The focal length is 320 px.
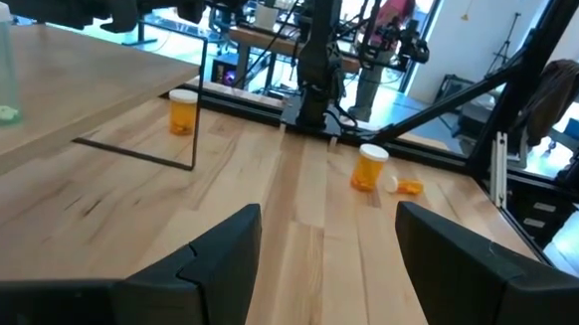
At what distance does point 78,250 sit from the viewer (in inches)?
11.60

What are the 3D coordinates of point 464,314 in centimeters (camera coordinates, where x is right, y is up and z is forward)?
(3.8, -3.3, 6.8)

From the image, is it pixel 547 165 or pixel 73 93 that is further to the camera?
pixel 547 165

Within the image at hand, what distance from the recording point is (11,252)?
27.8cm

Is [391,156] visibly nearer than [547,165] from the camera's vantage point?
Yes

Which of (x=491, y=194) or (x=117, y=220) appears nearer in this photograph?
(x=117, y=220)

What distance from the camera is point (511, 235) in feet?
1.619

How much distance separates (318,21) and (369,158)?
0.265 m

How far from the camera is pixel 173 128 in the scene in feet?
1.761

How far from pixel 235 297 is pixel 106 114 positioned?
204mm

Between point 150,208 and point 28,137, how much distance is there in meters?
0.203

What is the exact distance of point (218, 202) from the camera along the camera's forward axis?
0.403 meters

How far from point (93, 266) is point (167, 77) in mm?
188

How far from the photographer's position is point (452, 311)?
73 mm

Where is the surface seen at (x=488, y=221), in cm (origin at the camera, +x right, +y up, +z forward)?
(32.8, -9.6, 51.6)

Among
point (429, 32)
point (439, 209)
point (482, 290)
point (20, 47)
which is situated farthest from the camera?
point (429, 32)

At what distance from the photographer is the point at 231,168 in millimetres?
481

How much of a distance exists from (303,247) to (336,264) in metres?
0.041

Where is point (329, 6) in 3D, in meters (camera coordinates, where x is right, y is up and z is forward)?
(0.069, 0.268, 0.546)

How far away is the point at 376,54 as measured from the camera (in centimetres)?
201.1

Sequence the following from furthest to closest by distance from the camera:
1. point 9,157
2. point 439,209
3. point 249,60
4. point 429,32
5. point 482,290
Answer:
point 429,32
point 249,60
point 439,209
point 9,157
point 482,290

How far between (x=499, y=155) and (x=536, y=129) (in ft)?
6.086

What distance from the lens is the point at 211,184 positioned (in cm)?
43.3
